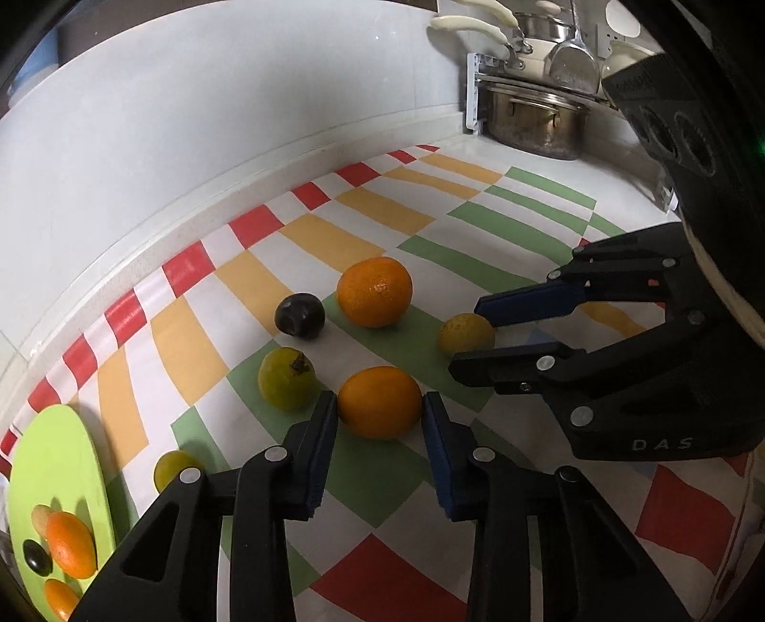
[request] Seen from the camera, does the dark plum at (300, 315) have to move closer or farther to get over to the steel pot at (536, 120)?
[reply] Farther
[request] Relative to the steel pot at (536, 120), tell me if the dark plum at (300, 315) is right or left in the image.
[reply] Left
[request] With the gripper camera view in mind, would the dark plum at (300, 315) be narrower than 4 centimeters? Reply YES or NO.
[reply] YES
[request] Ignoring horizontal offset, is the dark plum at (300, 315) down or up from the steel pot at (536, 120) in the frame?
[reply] Down
